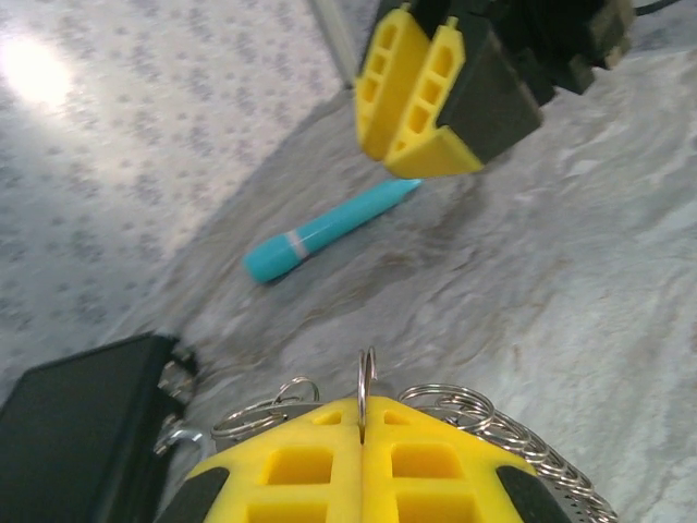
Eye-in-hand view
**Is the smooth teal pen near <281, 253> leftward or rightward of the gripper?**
left

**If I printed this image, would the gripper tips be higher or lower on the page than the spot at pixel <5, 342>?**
lower

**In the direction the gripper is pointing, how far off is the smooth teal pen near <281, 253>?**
approximately 0.379 metres

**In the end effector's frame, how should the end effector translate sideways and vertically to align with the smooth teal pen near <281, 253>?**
left by 0.089 metres, then down by 0.131 metres

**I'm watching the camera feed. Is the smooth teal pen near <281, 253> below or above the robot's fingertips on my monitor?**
above

